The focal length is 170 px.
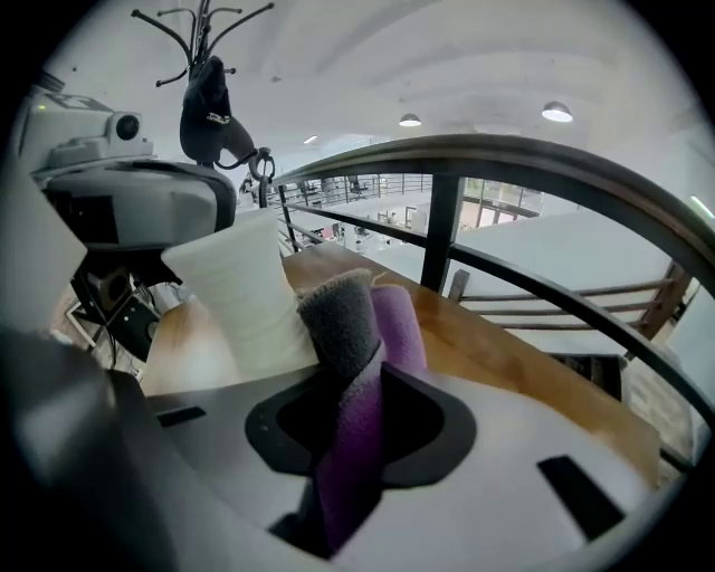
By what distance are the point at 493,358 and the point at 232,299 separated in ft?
0.981

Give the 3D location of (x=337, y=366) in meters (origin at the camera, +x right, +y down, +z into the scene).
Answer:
(-0.013, 0.046, 0.087)

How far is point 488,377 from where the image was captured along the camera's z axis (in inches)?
6.93

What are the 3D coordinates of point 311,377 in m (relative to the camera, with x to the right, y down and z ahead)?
(-0.027, 0.049, 0.080)

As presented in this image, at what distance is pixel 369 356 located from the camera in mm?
92

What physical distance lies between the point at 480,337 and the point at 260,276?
0.295 meters

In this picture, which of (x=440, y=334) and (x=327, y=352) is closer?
(x=327, y=352)

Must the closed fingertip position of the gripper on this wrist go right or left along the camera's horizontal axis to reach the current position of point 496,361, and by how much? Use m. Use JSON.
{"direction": "right", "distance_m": 0.200}

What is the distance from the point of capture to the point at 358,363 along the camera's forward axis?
0.089 m

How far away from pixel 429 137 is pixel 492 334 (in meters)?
0.376

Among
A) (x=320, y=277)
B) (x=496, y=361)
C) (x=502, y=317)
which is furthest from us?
(x=502, y=317)

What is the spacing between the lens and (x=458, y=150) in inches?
8.84

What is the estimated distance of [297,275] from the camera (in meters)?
0.414

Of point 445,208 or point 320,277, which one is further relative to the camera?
point 320,277

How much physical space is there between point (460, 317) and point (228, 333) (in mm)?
310

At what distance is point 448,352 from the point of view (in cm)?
21.6

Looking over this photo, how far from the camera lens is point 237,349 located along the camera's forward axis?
78 millimetres

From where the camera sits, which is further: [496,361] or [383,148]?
[383,148]

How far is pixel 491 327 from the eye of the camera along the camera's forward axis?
0.238 m

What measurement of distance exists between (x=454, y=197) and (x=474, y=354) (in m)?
0.294

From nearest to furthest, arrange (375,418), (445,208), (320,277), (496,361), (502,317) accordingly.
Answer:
(375,418)
(496,361)
(445,208)
(320,277)
(502,317)

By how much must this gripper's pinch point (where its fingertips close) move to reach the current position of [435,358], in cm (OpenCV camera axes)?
(10.8, 5.0, 10.5)

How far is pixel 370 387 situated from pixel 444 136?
39.1 centimetres

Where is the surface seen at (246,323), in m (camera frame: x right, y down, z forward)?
(-0.058, 0.020, 0.074)

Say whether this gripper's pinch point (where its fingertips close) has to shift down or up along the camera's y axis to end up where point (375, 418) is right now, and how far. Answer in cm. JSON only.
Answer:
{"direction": "down", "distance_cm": 2.5}

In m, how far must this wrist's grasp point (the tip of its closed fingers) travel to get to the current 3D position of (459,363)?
0.179

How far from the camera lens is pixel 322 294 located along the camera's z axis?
0.307ft
